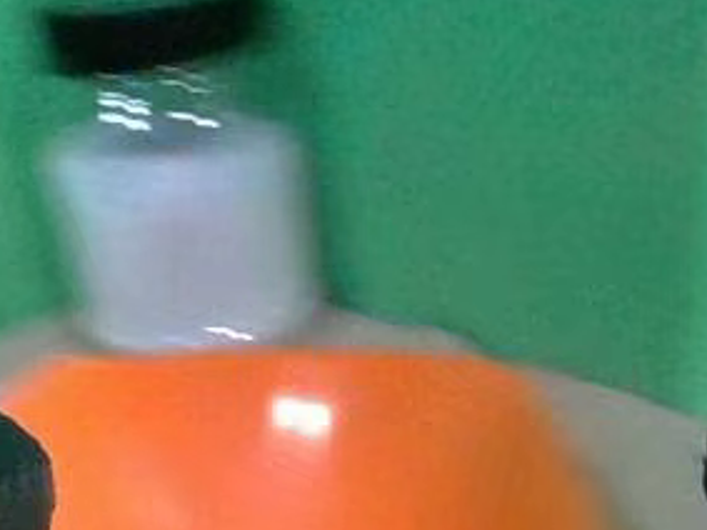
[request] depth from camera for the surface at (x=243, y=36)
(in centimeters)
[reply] 39.4 centimeters
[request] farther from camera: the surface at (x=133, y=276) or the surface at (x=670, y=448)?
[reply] the surface at (x=133, y=276)
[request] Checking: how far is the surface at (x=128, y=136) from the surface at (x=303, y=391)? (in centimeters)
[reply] 14.7 centimeters
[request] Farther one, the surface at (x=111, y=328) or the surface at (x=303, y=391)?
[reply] the surface at (x=111, y=328)
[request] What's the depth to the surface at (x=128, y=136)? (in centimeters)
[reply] 39.8 centimeters
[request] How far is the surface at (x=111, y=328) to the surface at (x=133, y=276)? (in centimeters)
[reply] 3.2 centimeters
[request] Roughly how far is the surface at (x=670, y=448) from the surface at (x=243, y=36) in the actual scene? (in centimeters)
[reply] 21.7 centimeters
